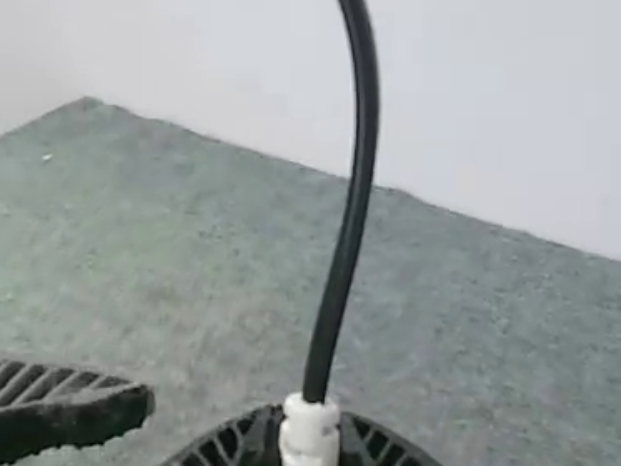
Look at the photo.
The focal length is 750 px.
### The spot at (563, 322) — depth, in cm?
44.4 cm

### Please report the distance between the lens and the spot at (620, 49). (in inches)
17.2 in

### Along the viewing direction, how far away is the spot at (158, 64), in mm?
690 mm

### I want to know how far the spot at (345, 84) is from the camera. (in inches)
22.6 in

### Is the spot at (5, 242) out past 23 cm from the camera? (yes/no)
Yes

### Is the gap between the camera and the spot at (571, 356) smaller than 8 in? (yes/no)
No

